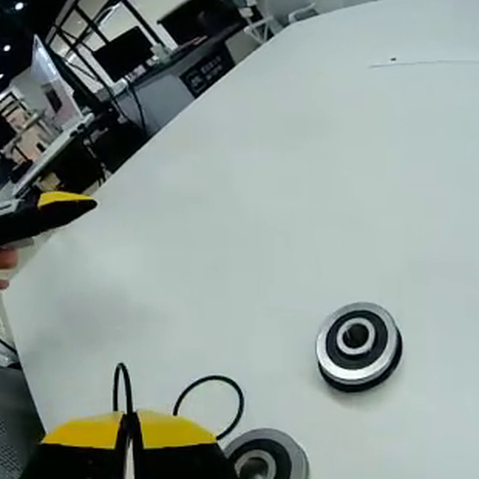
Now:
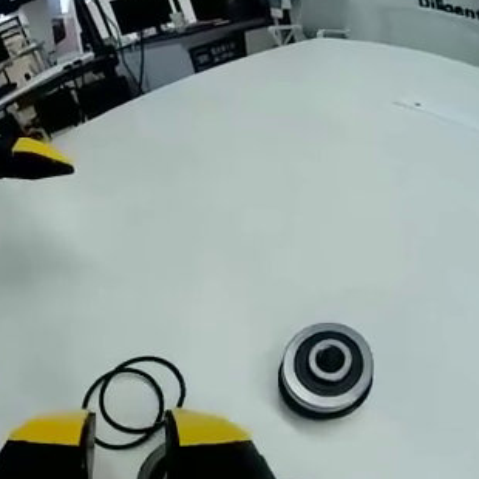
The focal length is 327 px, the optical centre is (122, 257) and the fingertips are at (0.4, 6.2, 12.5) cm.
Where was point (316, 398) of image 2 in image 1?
[351, 373]
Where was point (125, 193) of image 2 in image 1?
[159, 235]
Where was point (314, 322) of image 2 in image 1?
[338, 307]
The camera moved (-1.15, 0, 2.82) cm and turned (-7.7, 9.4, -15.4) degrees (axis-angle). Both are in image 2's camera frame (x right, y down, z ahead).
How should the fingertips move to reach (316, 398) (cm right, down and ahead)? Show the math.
In image 1: (351, 373)
Lens distortion: large, but it mostly cancels out here
Without the rotation = (351, 373) rotated by (7.7, -9.4, 15.4) degrees = (244, 361)
Shift in x = 244 - 316 = -72 px
Pixels from centre = 244 - 122 = 122 px
Depth = (focal length * move right - pixels from centre * move ahead) / shift = (327 * (-1.15) - 122 * 2.82) / (-72) = (-376.05 - 344.04) / (-72) = -720.09 / (-72) = 10.0 cm
Right of the camera: about 7.4 cm
Down from the camera: about 5.4 cm
Offset = (right, down, depth) - fingertips = (7.4, 5.4, 10.0) - (0.4, 6.2, 12.5) = (7.0, -0.8, -2.5) cm
If I closed now, would that point be between the fingertips? no
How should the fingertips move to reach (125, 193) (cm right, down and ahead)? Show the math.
In image 1: (159, 235)
Lens distortion: small
Without the rotation = (159, 235) rotated by (7.7, -9.4, 15.4) degrees = (116, 195)
Shift in x = 116 - 125 = -9 px, too small to triangulate
Depth: about 30.9 cm
Right of the camera = (x - centre x) * depth / focal length = (125 - 122) * 30.9 / 327 = 0.3 cm
Down from the camera = (y - centre y) * depth / focal length = (193 - 257) * 30.9 / 327 = -6.0 cm
Offset = (right, down, depth) - fingertips = (0.3, -6.0, 30.9) - (0.4, 6.2, 12.5) = (-0.1, -12.2, 18.4) cm
If I closed now, would that point be between the fingertips? no
